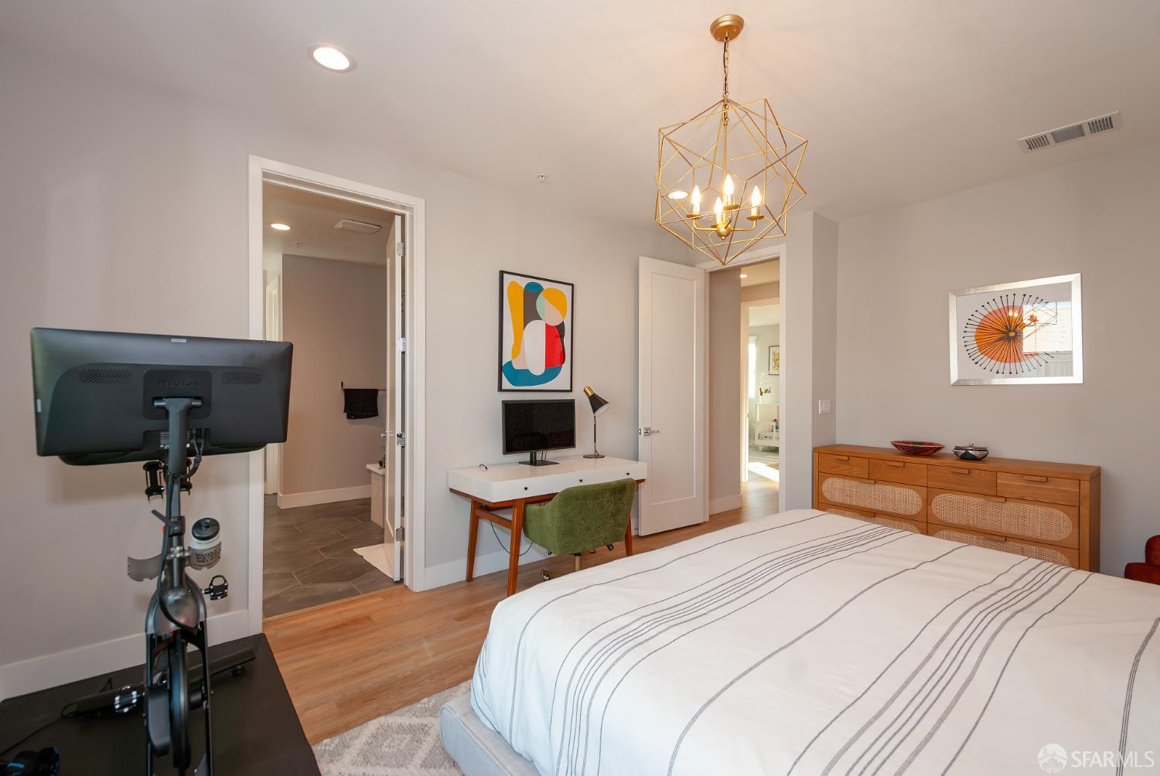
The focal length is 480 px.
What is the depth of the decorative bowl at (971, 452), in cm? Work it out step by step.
Edge pixels: (952, 451), (989, 453)
True size ≈ 24.3 cm
Size in the image = √((989 − 952)² + (453 − 451)²) = 37 px
Distance from the camera = focal length × true size / size in the image = 480 × 24.3 / 37 = 315.2 cm
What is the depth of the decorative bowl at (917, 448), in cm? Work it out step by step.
Edge pixels: (891, 444), (944, 447)
True size ≈ 38.5 cm
Size in the image = √((944 − 891)² + (447 − 444)²) = 53 px
Distance from the camera = focal length × true size / size in the image = 480 × 38.5 / 53 = 348.7 cm
